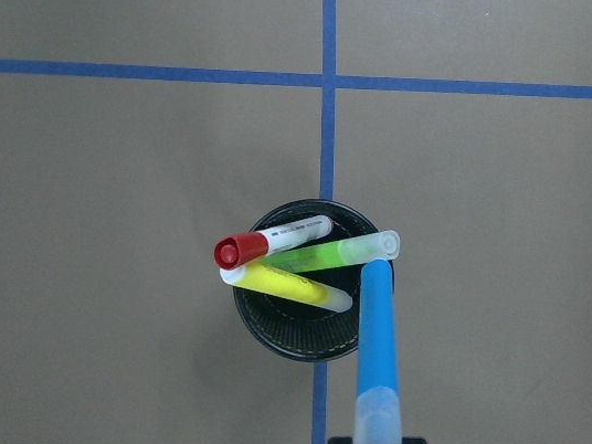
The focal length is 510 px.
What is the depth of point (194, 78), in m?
0.384
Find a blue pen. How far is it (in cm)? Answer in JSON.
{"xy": [378, 412], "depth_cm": 15.5}
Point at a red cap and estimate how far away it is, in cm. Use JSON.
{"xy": [235, 251], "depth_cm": 25.3}
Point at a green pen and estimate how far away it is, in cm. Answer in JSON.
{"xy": [356, 251], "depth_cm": 27.8}
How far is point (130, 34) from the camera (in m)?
0.383
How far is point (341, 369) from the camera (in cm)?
37.6
